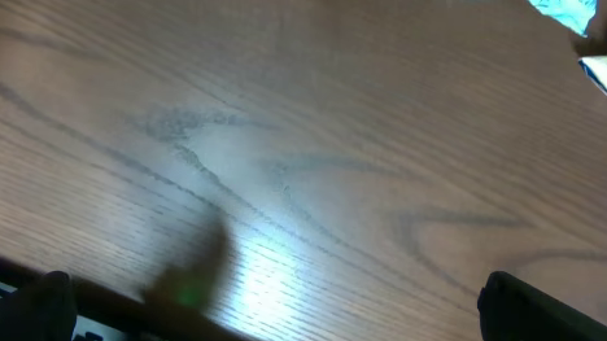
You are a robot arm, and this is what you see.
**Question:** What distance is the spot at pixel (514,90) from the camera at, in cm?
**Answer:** around 32.6 centimeters

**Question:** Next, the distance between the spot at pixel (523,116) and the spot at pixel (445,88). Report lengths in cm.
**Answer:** around 6.4 centimeters

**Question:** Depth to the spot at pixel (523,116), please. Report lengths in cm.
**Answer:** around 33.2 centimeters

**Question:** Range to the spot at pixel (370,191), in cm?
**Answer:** around 34.6 centimeters

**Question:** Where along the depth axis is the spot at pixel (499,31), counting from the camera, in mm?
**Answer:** around 315 millimeters

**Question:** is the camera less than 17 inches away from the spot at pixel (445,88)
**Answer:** yes

